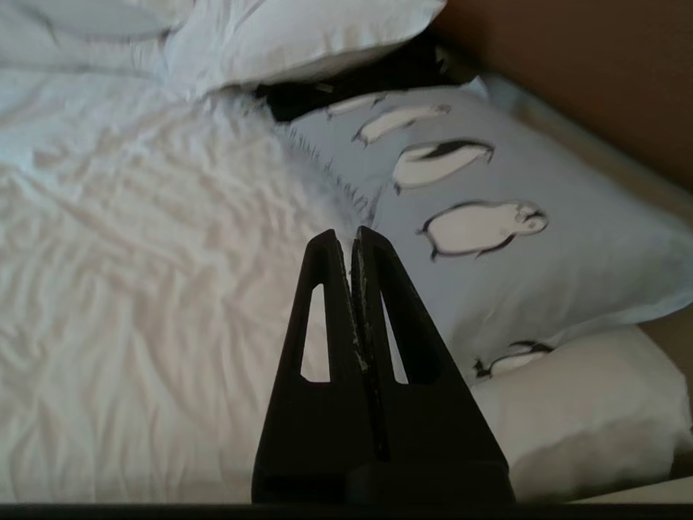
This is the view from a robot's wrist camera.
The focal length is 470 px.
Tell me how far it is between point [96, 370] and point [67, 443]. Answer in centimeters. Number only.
7.0
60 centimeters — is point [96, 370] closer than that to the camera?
Yes.
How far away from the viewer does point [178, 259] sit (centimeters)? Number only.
58.0
